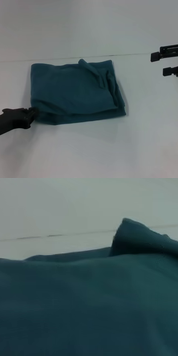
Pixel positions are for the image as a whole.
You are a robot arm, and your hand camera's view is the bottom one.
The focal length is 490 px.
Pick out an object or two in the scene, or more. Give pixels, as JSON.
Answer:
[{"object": "shirt", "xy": [151, 342]}]

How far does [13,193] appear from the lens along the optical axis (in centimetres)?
50.1

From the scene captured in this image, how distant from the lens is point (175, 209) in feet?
1.969

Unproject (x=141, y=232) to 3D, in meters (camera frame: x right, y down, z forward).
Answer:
(0.041, -0.026, 0.378)

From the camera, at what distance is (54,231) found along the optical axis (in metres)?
0.453

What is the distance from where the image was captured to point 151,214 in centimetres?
56.0

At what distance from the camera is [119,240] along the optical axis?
38.2cm

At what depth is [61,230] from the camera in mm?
459

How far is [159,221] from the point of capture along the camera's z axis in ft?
1.803

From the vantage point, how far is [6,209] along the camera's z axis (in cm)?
46.4
